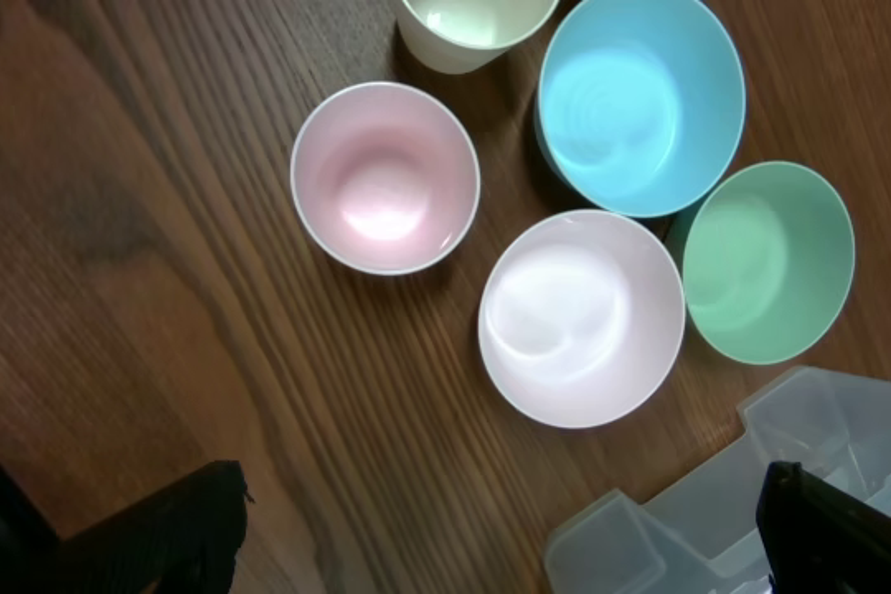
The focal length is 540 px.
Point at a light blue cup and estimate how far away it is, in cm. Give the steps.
Location: (642, 96)
Edge pixels: (538, 108), (744, 108)
Size in the image = 744 − 538 = 206 px
True size ≈ 11.4 cm
Depth = focal length × true size ÷ size in the image = 540 × 11.4 ÷ 206 = 29.9 cm
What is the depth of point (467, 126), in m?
0.304
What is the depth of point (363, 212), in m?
0.296
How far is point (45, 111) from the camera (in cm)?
25.6
